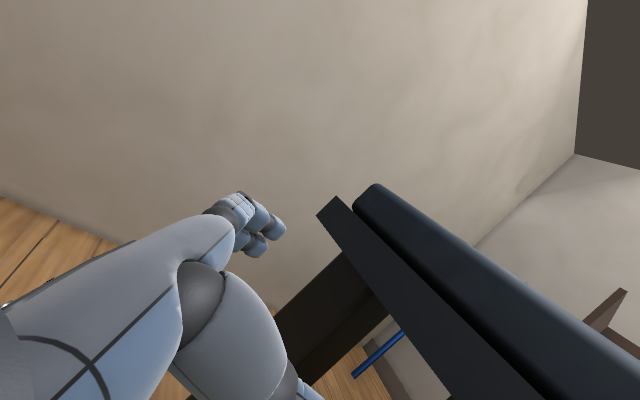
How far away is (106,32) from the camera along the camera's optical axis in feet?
2.136

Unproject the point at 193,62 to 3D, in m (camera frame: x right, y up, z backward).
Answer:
(-0.390, 0.424, -0.754)

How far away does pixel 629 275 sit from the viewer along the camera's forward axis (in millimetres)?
1474

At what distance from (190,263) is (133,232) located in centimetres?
107.7

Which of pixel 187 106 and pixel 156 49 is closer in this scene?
pixel 156 49

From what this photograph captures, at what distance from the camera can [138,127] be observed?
0.773 meters

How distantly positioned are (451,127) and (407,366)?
1.740 meters

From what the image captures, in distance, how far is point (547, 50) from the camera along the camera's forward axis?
1347mm

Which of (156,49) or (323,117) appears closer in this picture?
(156,49)

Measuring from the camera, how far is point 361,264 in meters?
0.219

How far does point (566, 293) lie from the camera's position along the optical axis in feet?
5.202

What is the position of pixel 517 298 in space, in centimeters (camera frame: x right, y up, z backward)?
(12.9, -6.4, -16.0)

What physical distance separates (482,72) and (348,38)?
789 millimetres

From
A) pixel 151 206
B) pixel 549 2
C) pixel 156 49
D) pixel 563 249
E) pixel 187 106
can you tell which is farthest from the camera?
pixel 563 249

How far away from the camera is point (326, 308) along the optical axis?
26.6cm

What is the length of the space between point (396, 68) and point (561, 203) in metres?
1.844

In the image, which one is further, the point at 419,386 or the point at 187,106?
the point at 419,386

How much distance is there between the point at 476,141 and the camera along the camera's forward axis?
1460 mm

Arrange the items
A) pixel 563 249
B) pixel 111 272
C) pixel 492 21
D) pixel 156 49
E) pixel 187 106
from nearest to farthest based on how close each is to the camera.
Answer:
pixel 111 272
pixel 156 49
pixel 187 106
pixel 492 21
pixel 563 249

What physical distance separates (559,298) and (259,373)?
7.452ft

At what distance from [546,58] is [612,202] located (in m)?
1.171

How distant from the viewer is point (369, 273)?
209mm

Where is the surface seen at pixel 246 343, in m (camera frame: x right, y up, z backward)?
(-0.020, -0.038, -0.065)
